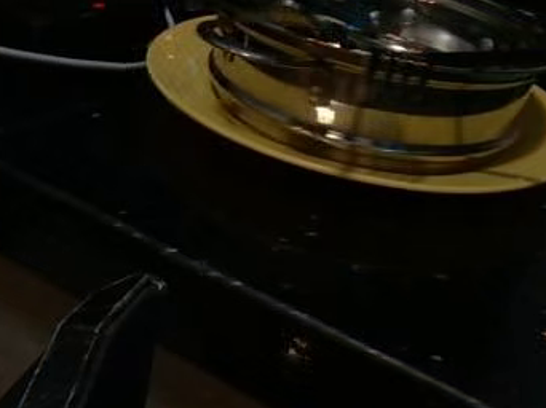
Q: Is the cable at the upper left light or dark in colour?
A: The cable is light in colour.
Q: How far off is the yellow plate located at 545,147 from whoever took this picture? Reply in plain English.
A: The yellow plate located at 545,147 appears at a camera distance of 28.8 cm.
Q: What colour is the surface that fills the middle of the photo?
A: The surface is black.
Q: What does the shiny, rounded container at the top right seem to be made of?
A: It seems to be made of polished metal.
